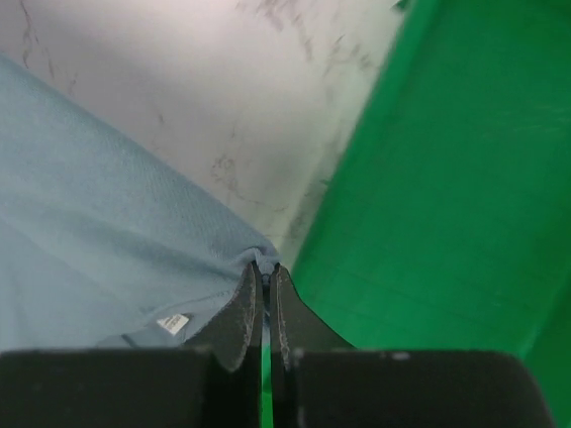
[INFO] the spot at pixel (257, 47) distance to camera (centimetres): 26.5
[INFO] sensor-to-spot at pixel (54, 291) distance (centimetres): 25.7
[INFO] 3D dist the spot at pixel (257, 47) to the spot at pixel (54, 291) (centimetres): 21.2
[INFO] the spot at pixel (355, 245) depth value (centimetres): 29.8
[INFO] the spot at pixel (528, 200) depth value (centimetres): 31.3
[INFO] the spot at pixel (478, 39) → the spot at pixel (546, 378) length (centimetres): 26.6
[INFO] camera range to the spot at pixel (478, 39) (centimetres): 28.4
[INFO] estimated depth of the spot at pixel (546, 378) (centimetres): 31.5
